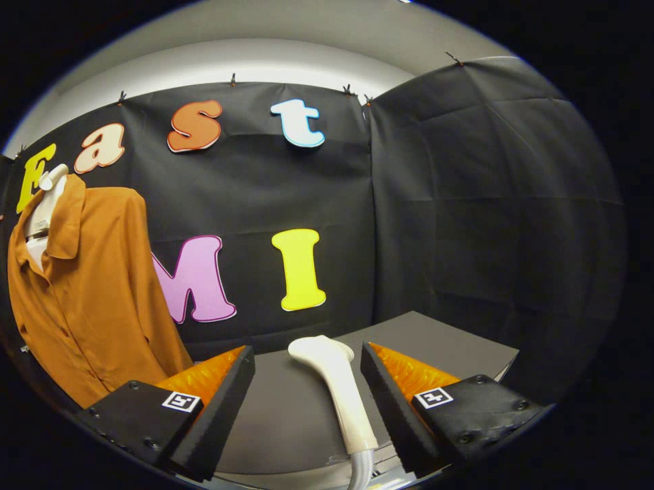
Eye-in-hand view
From this vantage point, how far off is the grey table located at x=445, y=347 (cm)? Digits only.
Answer: 31.5
ok so the spot at x=144, y=354 and the spot at x=274, y=103, which one is further away from the camera in this shot
Answer: spot at x=274, y=103
How far does the steamer located at x=337, y=388 lie from the point of view of this shot (cm)? Digits only.
Answer: 21.6
How much more remote from the camera is the spot at x=397, y=223 than the spot at x=192, y=243 (cm)? Digits only.
Answer: 29.7
Need the camera-distance difference: the spot at x=296, y=246 minus the spot at x=122, y=286. Answer in cm. Digits only.
Answer: 57.7
